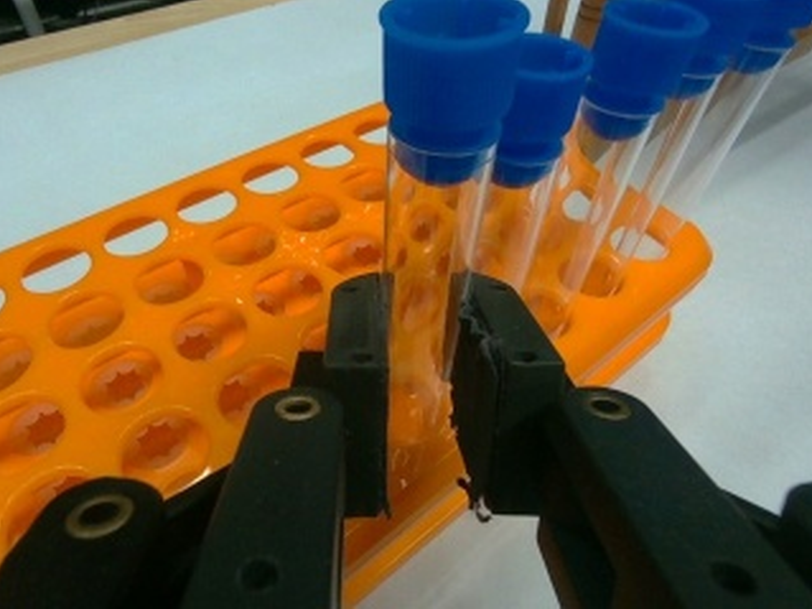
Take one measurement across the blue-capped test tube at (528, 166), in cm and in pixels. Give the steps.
Actual size ~ 3.8 cm
Opposite edges: (502, 280), (559, 39)
Size in pixels = sqrt((559 - 502)**2 + (280 - 39)**2) = 248 px
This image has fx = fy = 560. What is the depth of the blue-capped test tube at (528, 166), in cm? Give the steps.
Depth = focal length * actual size / size in pixels = 560 * 3.8 / 248 = 8.6 cm
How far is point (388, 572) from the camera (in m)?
0.125
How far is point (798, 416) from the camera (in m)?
0.176
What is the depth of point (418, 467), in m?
0.095
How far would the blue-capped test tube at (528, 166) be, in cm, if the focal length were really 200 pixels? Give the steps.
Depth = focal length * actual size / size in pixels = 200 * 3.8 / 248 = 3.1 cm
